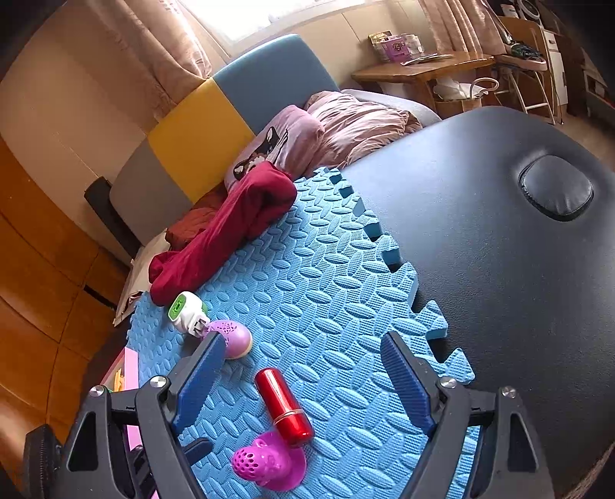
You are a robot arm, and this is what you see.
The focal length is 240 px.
Relative to the spot at (251, 204), the spot at (133, 158) is further back by 46.1 centimetres.
From the viewpoint of this photo, the spot at (436, 342) is 15.1 centimetres away.
Along the viewing axis, the spot at (196, 280) lies beyond the spot at (392, 190) by 7.0 centimetres.
